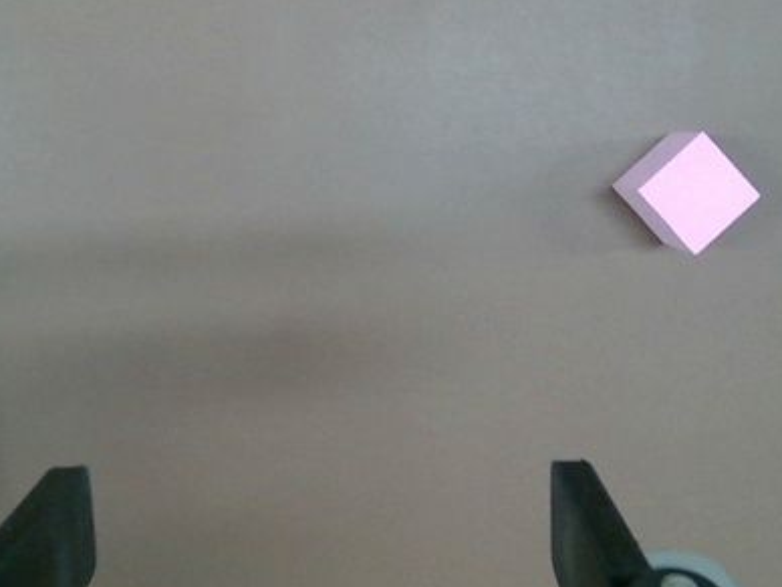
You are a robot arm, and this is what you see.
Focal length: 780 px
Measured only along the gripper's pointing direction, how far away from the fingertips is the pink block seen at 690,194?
Estimated 35.7 centimeters.

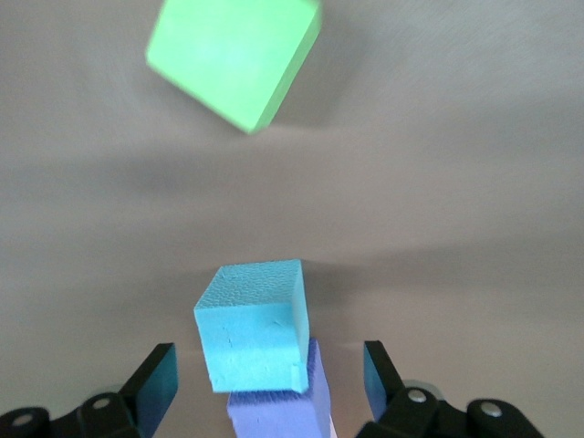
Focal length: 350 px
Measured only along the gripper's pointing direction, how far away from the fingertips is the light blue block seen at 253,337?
Estimated 4.0 centimeters.

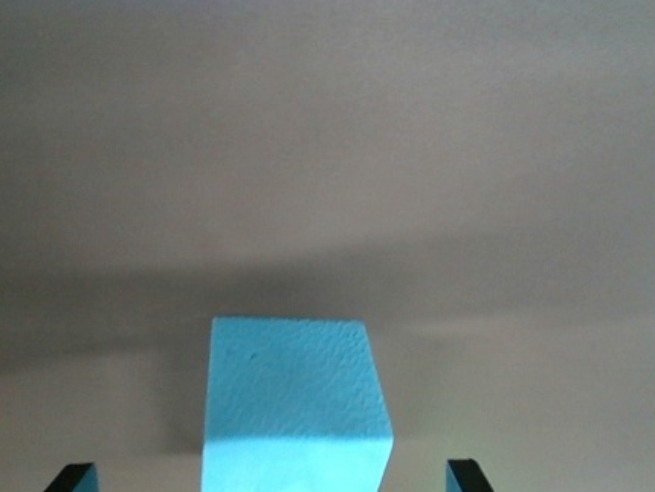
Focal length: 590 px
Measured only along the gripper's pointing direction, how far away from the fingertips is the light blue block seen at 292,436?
Estimated 1.3 centimeters.

